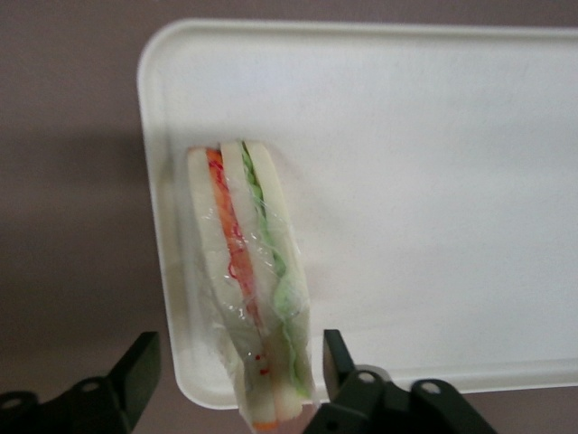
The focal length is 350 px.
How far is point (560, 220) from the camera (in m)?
0.26
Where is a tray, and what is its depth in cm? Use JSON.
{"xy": [434, 163], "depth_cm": 23.7}
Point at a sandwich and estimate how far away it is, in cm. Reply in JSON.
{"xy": [248, 288], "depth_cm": 16.0}
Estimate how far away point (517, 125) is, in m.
0.23
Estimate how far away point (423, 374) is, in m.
0.29
